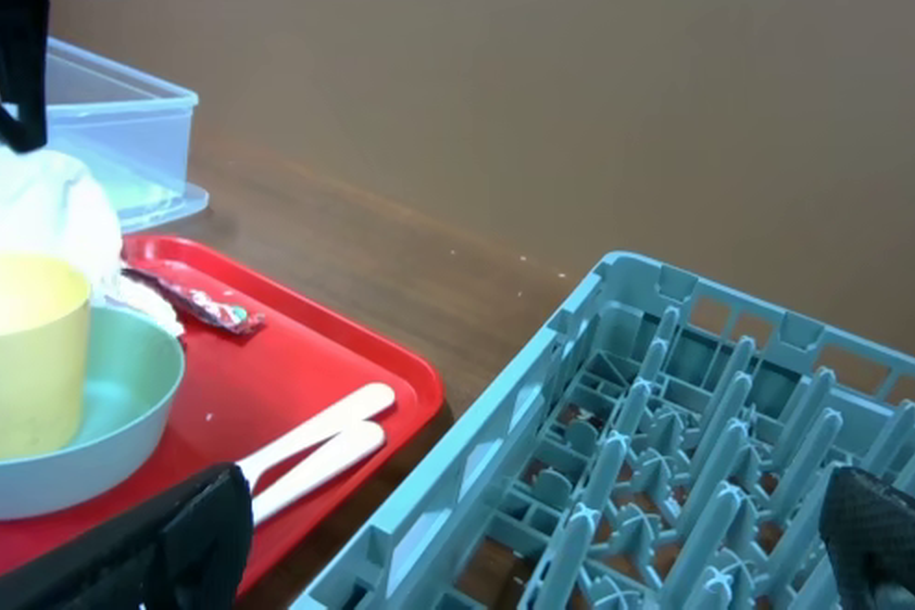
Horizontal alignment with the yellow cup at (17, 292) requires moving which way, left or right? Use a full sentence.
The yellow cup at (17, 292) is positioned to the gripper's left.

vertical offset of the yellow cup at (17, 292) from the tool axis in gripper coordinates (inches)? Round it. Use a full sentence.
The up/down offset of the yellow cup at (17, 292) from the tool axis, in gripper coordinates, is 2 inches down.

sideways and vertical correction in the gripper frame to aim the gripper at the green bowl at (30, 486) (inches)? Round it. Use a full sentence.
To center the green bowl at (30, 486) on the tool axis, the gripper moves 8 inches left and 4 inches down.

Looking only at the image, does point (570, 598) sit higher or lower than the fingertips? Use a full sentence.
In the image, point (570, 598) appears lower than the fingertips.

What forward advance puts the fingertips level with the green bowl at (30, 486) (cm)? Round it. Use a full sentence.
The remaining forward travel before the fingers are even with the green bowl at (30, 486) is 11 centimetres.

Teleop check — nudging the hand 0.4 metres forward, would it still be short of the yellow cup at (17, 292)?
nope

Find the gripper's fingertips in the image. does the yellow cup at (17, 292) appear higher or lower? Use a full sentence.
The yellow cup at (17, 292) is higher in the image.

